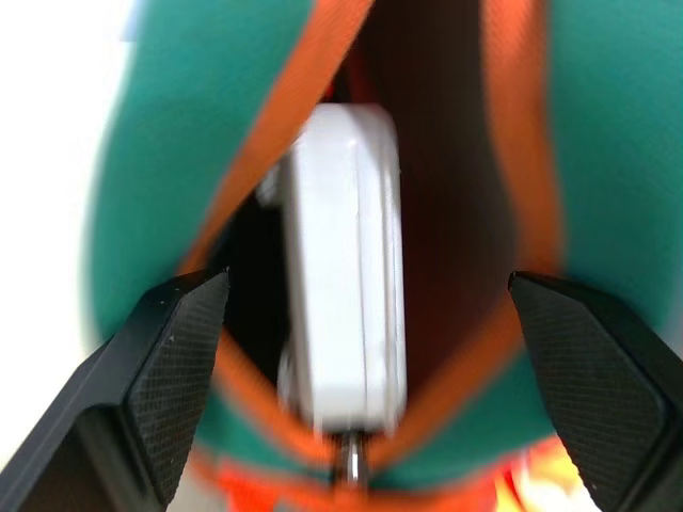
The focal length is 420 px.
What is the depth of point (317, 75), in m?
0.075
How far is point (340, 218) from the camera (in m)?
0.092
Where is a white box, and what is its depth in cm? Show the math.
Position in the image: (348, 268)
Opposite edges: (338, 103), (344, 477)
Apparent size = √((344 − 338)² + (477 − 103)²) = 374 px
Real size ≈ 9.1 cm
Depth = focal length × real size ÷ apparent size = 420 × 9.1 ÷ 374 = 10.2 cm
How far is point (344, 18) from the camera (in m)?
0.071
